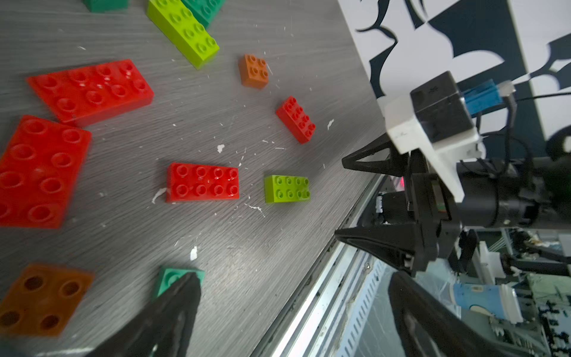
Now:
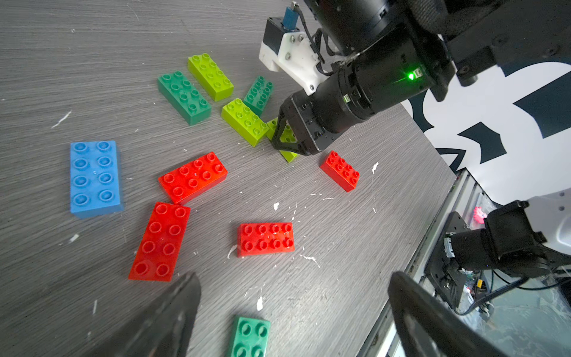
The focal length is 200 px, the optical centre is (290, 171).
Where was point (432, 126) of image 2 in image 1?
[384, 94]
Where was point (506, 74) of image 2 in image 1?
[454, 54]
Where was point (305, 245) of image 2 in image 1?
[251, 194]
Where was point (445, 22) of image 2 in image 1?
moved
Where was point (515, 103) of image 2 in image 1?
hidden
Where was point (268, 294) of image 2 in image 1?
[204, 243]
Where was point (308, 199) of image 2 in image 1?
[259, 146]
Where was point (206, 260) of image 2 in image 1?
[120, 204]
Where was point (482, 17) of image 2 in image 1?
moved
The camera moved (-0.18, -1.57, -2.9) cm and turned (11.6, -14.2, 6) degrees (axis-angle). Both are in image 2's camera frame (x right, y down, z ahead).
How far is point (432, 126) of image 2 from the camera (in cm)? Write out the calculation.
Same point in image 1: (384, 94)
Lens distortion: small
With the camera's turn undone = (384, 94) rotated by (-11.6, 14.2, -6) degrees = (437, 117)
Disparity in y = 117 − 126 = -9 px, too small to triangulate
Depth by eye ≈ 62.5 cm
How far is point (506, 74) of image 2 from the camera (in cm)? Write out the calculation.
Same point in image 1: (454, 54)
Lens distortion: small, but non-square pixels can throw off triangulation
Depth by eye ≈ 48.0 cm
